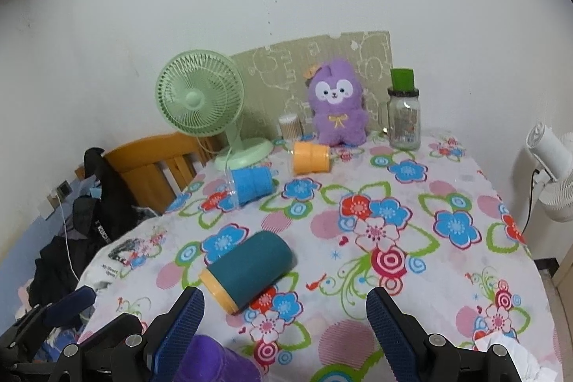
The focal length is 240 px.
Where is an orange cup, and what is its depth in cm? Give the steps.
Pixel: (311, 157)
Endpoints: (292, 158), (329, 158)
Size in the image = 329 − 292 = 37 px
Physical size ≈ 7.2 cm
Distance from the camera = focal length × physical size ÷ size in the image = 240 × 7.2 ÷ 37 = 46.7 cm
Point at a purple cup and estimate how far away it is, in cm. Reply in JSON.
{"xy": [219, 378], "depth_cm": 15.2}
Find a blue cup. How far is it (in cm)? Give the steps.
Pixel: (252, 184)
Endpoints: (233, 189), (272, 180)
Size in the image = √((272 − 233)² + (189 − 180)²) = 40 px
Physical size ≈ 7.4 cm
Distance from the camera = focal length × physical size ÷ size in the image = 240 × 7.4 ÷ 40 = 44.4 cm
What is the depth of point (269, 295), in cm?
29.5
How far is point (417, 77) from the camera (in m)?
0.478
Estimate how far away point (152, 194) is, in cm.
95.2
